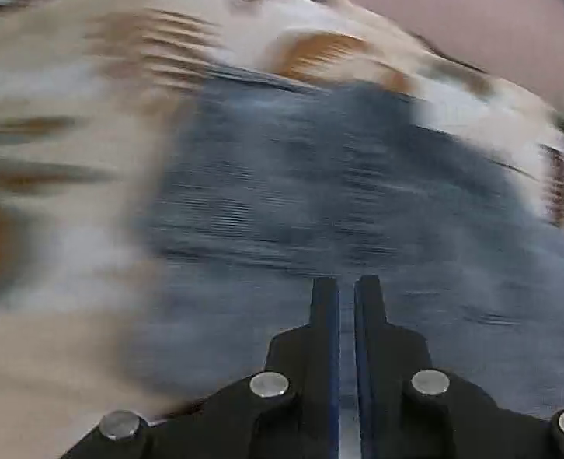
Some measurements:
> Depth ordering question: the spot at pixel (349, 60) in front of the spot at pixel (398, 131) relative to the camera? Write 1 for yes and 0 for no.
0
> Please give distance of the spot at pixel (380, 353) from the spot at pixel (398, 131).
241 millimetres
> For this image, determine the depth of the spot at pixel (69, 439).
166 millimetres
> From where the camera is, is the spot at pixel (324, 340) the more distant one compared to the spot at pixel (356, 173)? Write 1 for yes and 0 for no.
0
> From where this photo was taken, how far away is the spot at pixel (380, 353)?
90 millimetres
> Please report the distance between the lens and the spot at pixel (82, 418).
175 millimetres
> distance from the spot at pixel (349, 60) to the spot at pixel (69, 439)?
401 millimetres
